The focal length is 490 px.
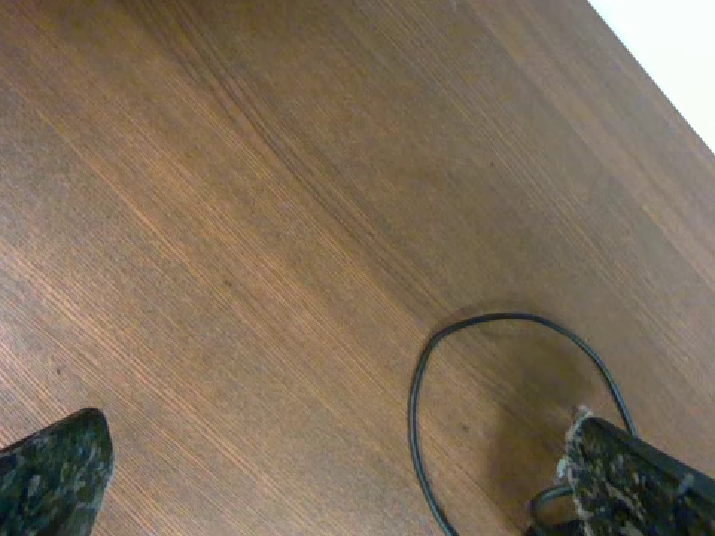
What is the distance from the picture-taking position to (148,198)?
0.341 metres

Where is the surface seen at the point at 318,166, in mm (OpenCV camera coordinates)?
(-32, -83, 392)

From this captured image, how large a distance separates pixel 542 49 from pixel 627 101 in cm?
11.9

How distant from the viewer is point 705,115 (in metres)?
0.554

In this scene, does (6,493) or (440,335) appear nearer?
(6,493)

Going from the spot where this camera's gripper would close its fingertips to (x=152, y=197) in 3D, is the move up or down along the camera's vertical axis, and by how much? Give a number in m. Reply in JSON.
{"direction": "up", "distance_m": 0.084}

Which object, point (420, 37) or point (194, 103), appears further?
point (420, 37)

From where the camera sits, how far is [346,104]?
0.412m

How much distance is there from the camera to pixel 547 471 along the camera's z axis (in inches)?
16.22

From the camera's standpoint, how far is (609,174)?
50.6cm

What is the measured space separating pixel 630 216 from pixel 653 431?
214 mm

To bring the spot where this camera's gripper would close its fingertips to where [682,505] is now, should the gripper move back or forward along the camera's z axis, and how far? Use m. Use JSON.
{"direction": "back", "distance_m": 0.027}

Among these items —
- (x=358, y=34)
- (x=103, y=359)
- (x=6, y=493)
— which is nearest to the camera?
(x=6, y=493)

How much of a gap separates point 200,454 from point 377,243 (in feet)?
0.670

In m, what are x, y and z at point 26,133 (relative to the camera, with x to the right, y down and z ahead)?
(-0.224, -0.091, 0.321)

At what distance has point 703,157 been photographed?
1.856ft

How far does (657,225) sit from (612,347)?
0.154 metres

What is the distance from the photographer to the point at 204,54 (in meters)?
0.376

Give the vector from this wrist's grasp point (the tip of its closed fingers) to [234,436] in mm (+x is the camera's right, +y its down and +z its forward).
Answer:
(-83, 83, 236)

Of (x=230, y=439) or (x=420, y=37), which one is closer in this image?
(x=230, y=439)

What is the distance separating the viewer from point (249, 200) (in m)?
0.367

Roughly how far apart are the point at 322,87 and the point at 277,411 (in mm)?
264

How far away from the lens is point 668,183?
0.535m

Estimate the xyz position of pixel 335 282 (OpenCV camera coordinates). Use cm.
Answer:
(-1.7, 1.1, 37.9)

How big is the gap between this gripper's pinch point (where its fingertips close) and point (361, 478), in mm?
288

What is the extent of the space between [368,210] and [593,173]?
10.19 inches

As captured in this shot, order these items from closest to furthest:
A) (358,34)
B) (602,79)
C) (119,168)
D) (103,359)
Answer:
(103,359) < (119,168) < (358,34) < (602,79)
